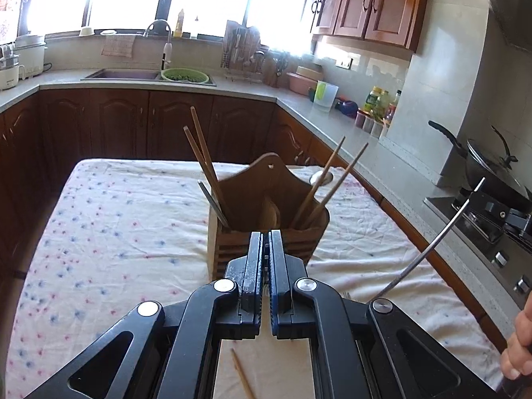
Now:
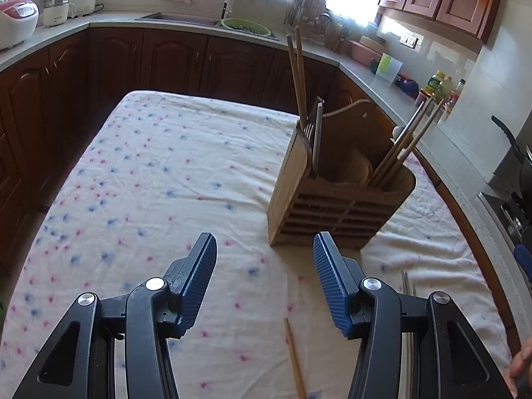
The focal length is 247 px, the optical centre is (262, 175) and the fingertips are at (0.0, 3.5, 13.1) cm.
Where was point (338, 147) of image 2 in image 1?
[251, 200]
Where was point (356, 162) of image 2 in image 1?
[268, 210]
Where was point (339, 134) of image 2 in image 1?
[249, 189]
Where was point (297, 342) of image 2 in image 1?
[245, 367]
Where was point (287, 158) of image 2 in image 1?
[209, 216]
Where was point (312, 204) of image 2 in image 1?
[235, 252]
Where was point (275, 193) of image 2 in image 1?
[207, 245]
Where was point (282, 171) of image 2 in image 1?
[208, 227]
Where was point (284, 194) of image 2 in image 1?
[211, 247]
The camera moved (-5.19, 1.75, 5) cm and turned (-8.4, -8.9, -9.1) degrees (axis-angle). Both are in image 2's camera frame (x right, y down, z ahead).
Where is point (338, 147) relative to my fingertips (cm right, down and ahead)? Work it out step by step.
Same point in image 1: (251, 200)
Lens distortion: small
Without the rotation = (251, 200) rotated by (8.4, 8.9, 9.1) degrees = (288, 165)
Disparity in x = 288 - 338 = -50 px
Pixels from centre = 288 - 262 = 26 px
Depth = (focal length * move right - pixels from centre * move ahead) / disparity = (247 * (-5.19) - 26 * 5) / (-50) = (-1281.93 - 130) / (-50) = -1411.93 / (-50) = 28.2 cm
Right of the camera ≈ 9.1 cm
Down from the camera ≈ -3.2 cm
From the fingertips = (right, down, depth) - fingertips = (9.1, -3.2, 28.2) - (0.0, 3.5, 13.1) = (9.1, -6.7, 15.1) cm
Between the fingers? no
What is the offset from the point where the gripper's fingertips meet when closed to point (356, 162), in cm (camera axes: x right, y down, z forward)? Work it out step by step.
Same point in image 1: (268, 210)
Lens distortion: too large to triangulate
Depth by eye ≈ 25.9 cm
Right of the camera ≈ 10.4 cm
Down from the camera ≈ -1.4 cm
From the fingertips = (right, down, depth) - fingertips = (10.4, -1.4, 25.9) - (0.0, 3.5, 13.1) = (10.4, -4.9, 12.8) cm
Between the fingers? no
